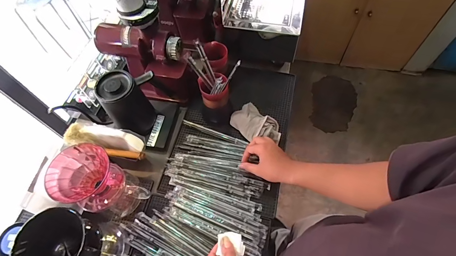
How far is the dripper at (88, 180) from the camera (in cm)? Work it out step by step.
Opposite edges: (43, 181), (125, 181)
Physical size ≈ 16.5 cm
Size in pixels = 125 - 43 = 82 px
Focal length ≈ 250 px
Depth = focal length × physical size / size in pixels = 250 × 16.5 / 82 = 50.3 cm
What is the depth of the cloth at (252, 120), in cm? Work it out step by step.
Opposite edges: (233, 112), (278, 144)
Physical size ≈ 14.8 cm
Size in pixels = √((278 - 233)² + (144 - 112)²) = 55 px
Depth = focal length × physical size / size in pixels = 250 × 14.8 / 55 = 67.3 cm
